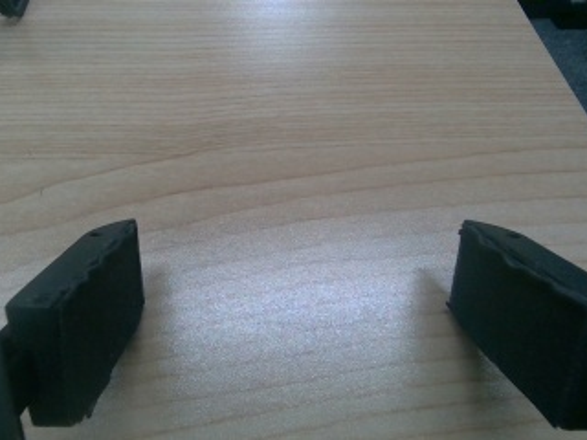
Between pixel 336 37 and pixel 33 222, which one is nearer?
pixel 33 222

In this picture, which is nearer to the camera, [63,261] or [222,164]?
[63,261]

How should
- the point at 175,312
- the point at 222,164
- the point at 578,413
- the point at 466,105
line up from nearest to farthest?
1. the point at 578,413
2. the point at 175,312
3. the point at 222,164
4. the point at 466,105

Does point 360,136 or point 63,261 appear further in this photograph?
point 360,136

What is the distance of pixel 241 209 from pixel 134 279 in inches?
2.33

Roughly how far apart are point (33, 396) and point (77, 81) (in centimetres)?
15.2

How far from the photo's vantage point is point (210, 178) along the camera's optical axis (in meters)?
0.15

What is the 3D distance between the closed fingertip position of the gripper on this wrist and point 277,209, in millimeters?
36

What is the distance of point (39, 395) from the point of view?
0.07 meters

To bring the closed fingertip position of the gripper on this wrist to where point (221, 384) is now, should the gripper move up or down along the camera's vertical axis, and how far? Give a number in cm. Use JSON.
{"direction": "down", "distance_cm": 4.2}

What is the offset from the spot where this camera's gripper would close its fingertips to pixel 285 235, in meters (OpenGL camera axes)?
(-0.003, 0.001, -0.029)

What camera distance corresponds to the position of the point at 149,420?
0.11m

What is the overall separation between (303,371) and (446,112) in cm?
12.5

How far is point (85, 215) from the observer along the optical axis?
0.14 metres

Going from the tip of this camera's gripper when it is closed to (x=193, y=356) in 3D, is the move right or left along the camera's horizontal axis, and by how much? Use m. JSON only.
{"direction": "left", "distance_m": 0.031}

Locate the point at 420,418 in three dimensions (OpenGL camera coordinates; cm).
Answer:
(3.6, -5.7, -11.7)

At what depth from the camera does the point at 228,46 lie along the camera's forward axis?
0.19 m

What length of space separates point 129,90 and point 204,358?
0.398ft

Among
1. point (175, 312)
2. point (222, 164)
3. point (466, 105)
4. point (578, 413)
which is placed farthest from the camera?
point (466, 105)

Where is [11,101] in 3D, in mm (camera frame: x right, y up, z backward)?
(-123, 52, -164)

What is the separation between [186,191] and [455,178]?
10.4 centimetres

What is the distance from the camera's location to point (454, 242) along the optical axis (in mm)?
146

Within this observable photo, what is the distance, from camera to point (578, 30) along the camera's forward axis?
1.25 meters

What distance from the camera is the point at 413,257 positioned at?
14.2 centimetres

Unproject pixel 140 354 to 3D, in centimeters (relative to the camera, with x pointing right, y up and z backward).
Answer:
(-4.7, -4.1, -11.8)

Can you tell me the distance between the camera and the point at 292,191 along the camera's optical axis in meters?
0.15

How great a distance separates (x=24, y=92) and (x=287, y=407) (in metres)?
0.17
